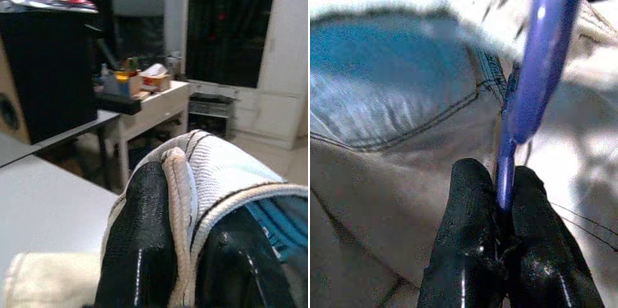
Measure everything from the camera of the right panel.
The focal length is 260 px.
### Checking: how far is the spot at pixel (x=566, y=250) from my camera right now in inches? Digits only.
2.3

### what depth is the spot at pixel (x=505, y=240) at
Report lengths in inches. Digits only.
2.6

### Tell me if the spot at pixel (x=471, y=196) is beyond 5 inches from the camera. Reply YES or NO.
NO

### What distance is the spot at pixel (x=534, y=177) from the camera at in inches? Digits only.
3.0

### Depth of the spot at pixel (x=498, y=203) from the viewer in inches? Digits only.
2.8

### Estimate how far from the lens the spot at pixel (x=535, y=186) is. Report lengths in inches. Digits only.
2.9

